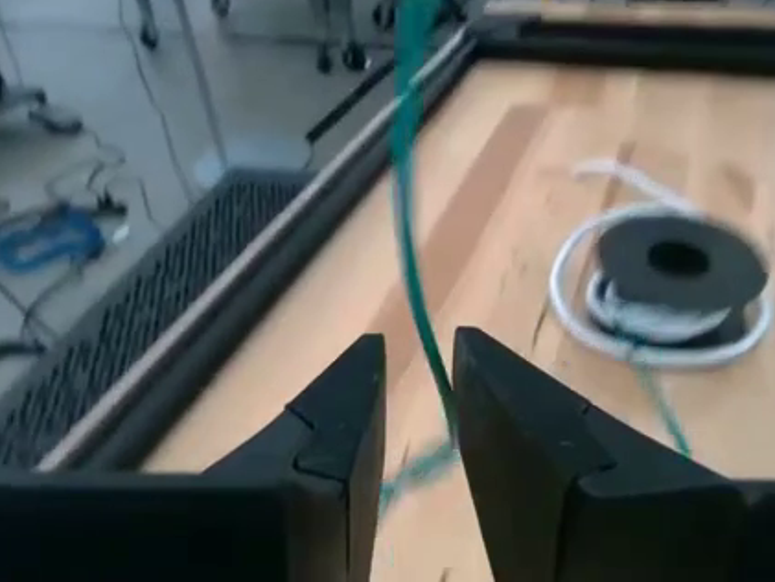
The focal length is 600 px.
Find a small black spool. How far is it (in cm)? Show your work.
Location: (682, 262)
Edges: (631, 220), (746, 326)
Size in the image = sqrt((746 - 631)^2 + (326 - 220)^2) = 156 px
Real size ≈ 6.7 cm
Distance = focal length * real size / size in the image = 600 * 6.7 / 156 = 25.8 cm
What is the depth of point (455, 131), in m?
0.44
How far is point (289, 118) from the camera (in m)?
2.23
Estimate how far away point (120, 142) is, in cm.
223.2
